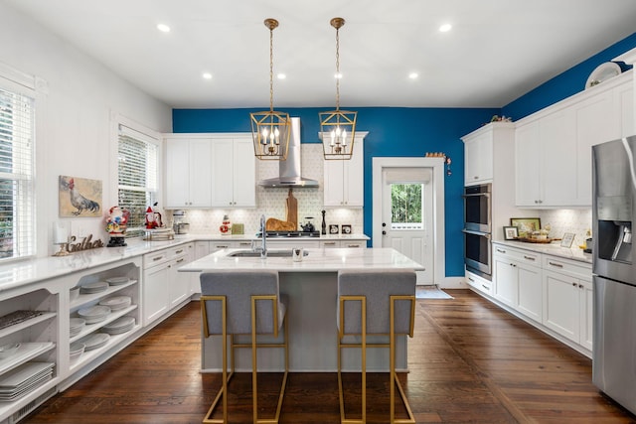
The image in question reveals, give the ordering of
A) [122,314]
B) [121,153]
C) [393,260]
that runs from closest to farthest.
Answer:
[393,260] < [122,314] < [121,153]

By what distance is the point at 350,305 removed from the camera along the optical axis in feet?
6.30

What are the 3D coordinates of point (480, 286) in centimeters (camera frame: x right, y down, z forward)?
(246, 113, 456)

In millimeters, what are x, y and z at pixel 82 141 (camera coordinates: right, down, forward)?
(-2494, -749, 3201)

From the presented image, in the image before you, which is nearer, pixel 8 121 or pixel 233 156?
pixel 8 121

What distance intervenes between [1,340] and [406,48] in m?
4.25

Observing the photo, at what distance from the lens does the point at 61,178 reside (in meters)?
2.91

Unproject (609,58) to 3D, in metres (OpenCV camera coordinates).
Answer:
(3.05, -1.61, 3.15)

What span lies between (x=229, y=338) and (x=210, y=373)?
14.7 inches

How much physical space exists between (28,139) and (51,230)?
0.83 m

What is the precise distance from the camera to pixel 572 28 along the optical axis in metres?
2.82

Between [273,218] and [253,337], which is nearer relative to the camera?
[253,337]

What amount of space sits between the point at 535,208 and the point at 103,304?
16.4ft

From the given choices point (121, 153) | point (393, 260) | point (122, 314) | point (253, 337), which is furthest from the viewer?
point (121, 153)

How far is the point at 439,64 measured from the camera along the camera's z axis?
11.5 ft

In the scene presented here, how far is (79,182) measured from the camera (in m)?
3.14

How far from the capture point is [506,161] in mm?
4184

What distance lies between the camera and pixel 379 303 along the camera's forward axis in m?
1.91

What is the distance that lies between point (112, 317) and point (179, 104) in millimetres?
3425

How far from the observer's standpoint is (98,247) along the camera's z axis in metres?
3.38

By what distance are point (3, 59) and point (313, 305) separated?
125 inches

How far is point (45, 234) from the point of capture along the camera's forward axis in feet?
9.03

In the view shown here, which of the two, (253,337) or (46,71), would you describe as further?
(46,71)
